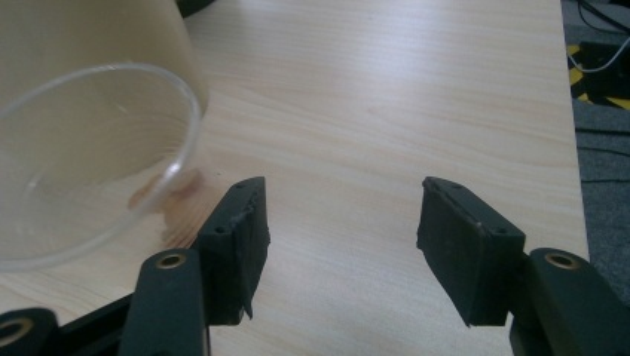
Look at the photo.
Taking depth into account, what's the distance between the surface at (412, 187) and the cup at (89, 162)?
[A] 19 centimeters
[B] 7 centimeters
[C] 32 centimeters
[D] 12 centimeters
[A] 19 centimeters
The cup at (89, 162) and the surface at (473, 300): which of them is farther from the lens?
[A] the surface at (473, 300)
[B] the cup at (89, 162)
[B] the cup at (89, 162)
Distance of the surface at (412, 187) from the lens?
[A] 42 centimeters
[B] 19 centimeters
[C] 9 centimeters
[B] 19 centimeters
Could you estimate how far the surface at (446, 82) is from the camera?
[A] 24 centimeters
[B] 12 centimeters
[A] 24 centimeters
please estimate depth for the surface at (577, 206)
[A] 32 centimeters
[B] 17 centimeters
[B] 17 centimeters
Find the depth of the surface at (69, 202).
[A] 20 centimeters
[B] 40 centimeters
[C] 10 centimeters
[A] 20 centimeters
